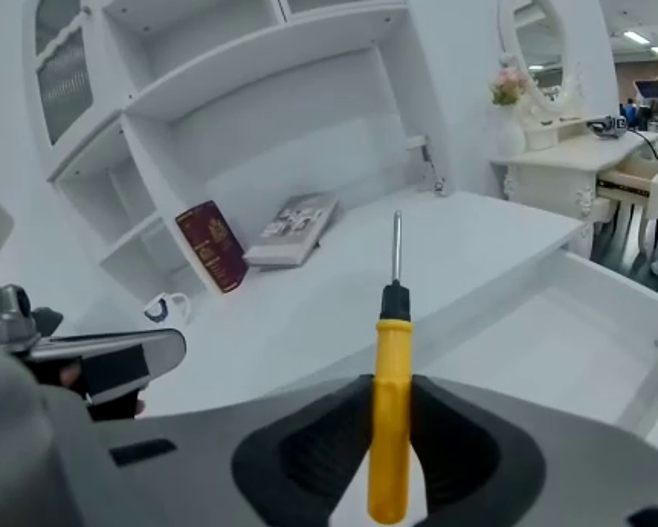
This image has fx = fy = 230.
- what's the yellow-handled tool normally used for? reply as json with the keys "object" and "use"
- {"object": "screwdriver", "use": "turning screws to tighten or loosen them"}
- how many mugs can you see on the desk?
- there's one mug on the desk.
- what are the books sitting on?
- they're on a white desk with built-in shelves.
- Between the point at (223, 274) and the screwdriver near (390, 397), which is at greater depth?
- The point at (223, 274), by depth.
